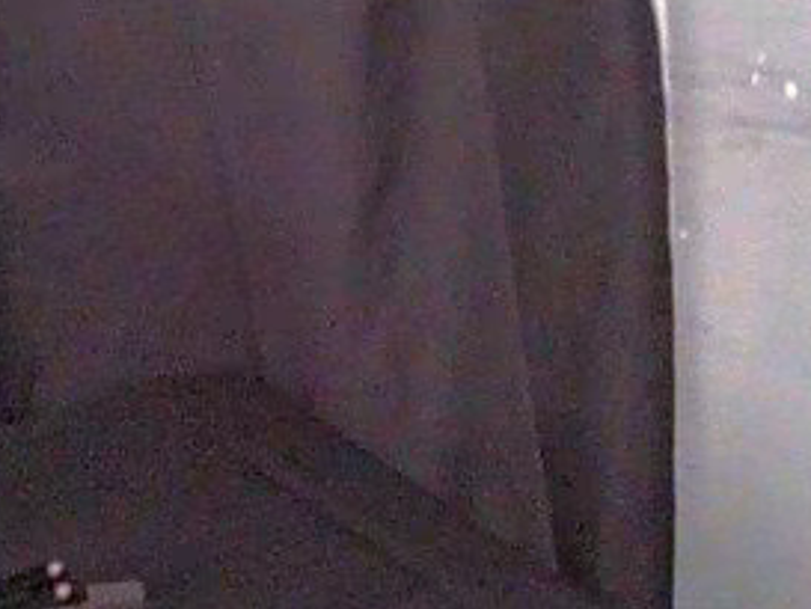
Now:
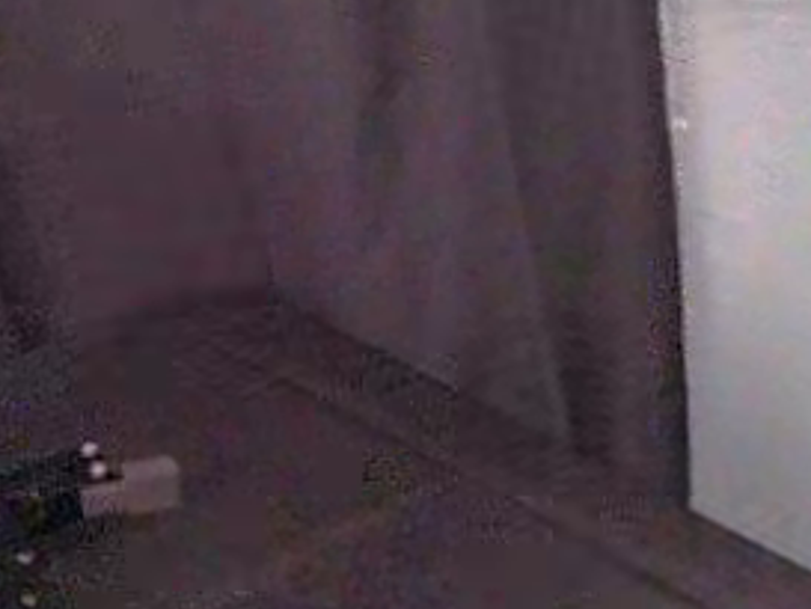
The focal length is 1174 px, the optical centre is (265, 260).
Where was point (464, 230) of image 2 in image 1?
[458, 327]
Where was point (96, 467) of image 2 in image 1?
[61, 588]
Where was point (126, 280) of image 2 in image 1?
[114, 357]
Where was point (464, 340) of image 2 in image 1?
[452, 437]
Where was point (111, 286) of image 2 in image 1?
[98, 362]
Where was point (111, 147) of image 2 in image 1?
[108, 223]
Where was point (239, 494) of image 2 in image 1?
[211, 597]
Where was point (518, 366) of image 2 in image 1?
[505, 467]
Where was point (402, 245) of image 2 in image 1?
[395, 338]
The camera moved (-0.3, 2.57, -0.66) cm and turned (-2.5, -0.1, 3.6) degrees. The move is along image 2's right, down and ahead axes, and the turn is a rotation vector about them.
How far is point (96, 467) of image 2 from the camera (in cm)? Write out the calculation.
Same point in image 1: (61, 588)
Lens distortion: small
Corrected for the turn = (61, 588) rotated by (2.5, 0.1, -3.6) degrees = (85, 545)
Parallax in y = 545 - 467 = 78 px
Pixels from centre = 545 - 260 = 285 px
Depth = (focal length * move down - pixels from centre * move ahead) / parallax = (1174 * 2.57 - 285 * (-0.66)) / 78 = (3017.18 - (-188.1)) / 78 = 3205.28 / 78 = 41.1 cm
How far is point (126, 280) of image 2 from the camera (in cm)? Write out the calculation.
Same point in image 1: (114, 357)
Lens distortion: small
Corrected for the turn = (114, 357) rotated by (2.5, 0.1, -3.6) degrees = (121, 315)
Parallax in y = 315 - 280 = 35 px
Pixels from centre = 315 - 260 = 55 px
Depth = (focal length * move down - pixels from centre * move ahead) / parallax = (1174 * 2.57 - 55 * (-0.66)) / 35 = (3017.18 - (-36.3)) / 35 = 3053.48 / 35 = 87.2 cm
